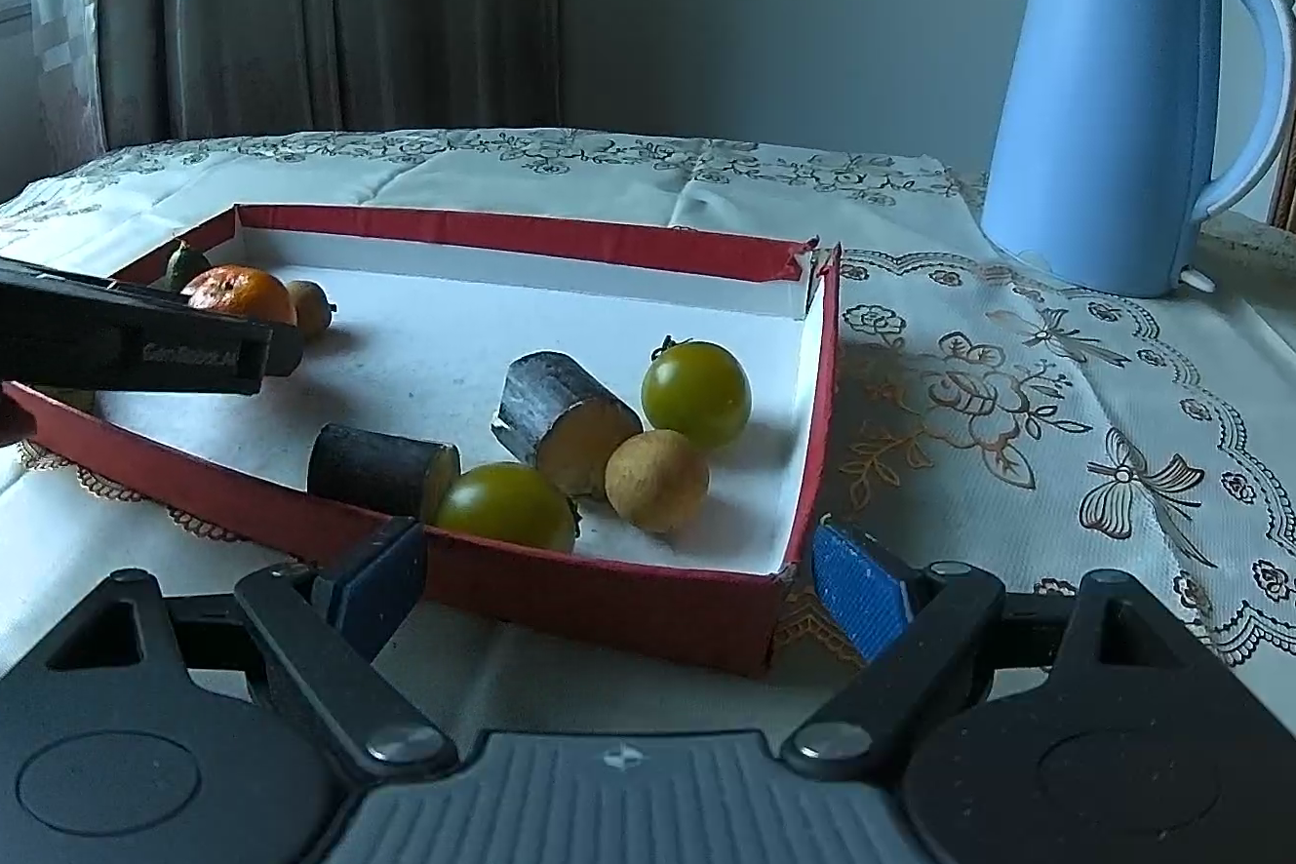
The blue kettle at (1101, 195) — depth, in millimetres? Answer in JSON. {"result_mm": 356}
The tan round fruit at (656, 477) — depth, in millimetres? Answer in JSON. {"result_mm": 196}
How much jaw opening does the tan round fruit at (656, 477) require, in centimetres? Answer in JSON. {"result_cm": 2.8}
